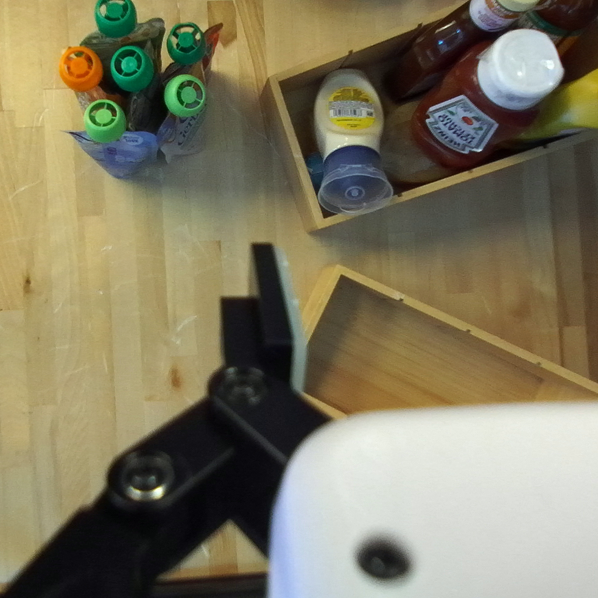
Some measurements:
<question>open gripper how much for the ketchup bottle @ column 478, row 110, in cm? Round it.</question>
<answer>7 centimetres</answer>
